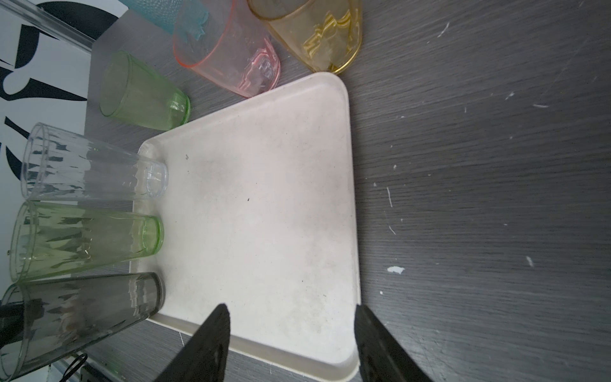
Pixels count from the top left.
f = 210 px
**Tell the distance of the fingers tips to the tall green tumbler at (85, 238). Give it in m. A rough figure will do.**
0.29 m

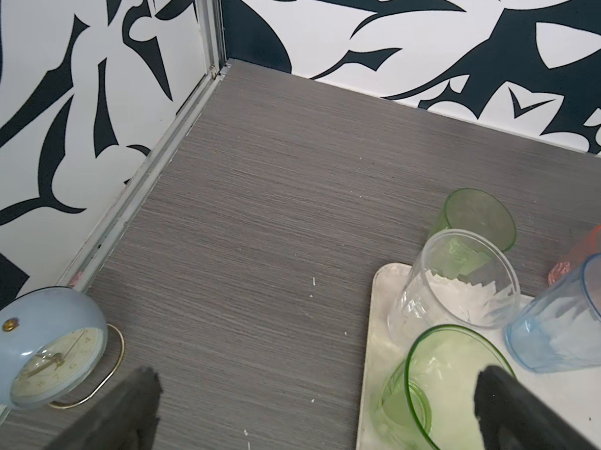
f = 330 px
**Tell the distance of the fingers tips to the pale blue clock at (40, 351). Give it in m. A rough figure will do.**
0.27 m

